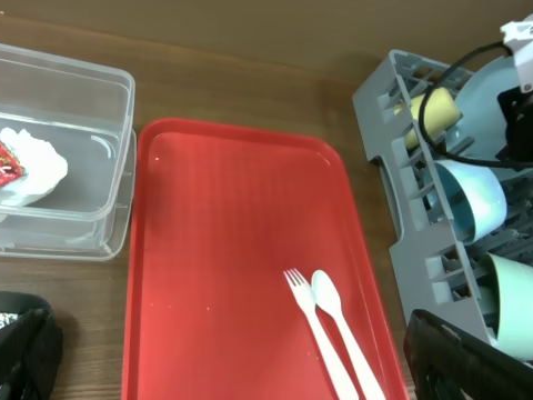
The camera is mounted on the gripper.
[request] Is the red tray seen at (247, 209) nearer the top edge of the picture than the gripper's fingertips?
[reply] Yes.
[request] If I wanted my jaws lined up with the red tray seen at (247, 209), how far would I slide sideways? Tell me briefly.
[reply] Close to 19 mm to the right.
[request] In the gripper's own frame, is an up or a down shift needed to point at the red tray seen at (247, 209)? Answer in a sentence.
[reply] You'd move down.
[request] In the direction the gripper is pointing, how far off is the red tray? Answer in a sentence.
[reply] I'd say 342 mm.
